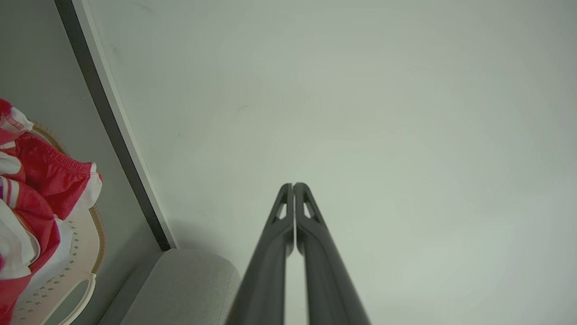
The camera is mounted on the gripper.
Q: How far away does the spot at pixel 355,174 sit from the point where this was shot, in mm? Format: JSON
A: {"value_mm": 643}
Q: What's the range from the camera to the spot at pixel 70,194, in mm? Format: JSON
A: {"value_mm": 330}
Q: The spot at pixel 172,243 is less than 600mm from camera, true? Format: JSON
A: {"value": false}
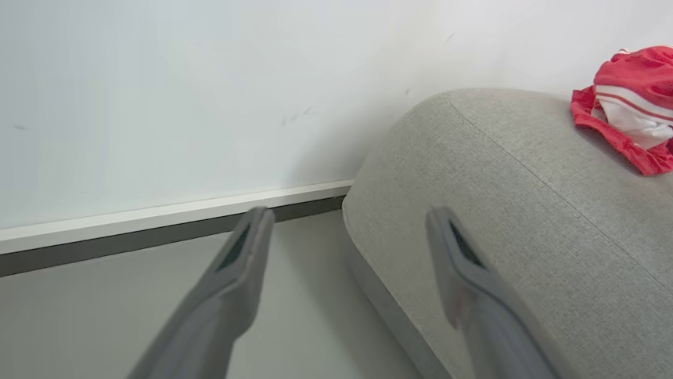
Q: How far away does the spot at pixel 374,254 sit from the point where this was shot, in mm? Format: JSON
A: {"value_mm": 498}
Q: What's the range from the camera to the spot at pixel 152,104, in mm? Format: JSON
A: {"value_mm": 398}
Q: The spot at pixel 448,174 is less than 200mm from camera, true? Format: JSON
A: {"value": false}
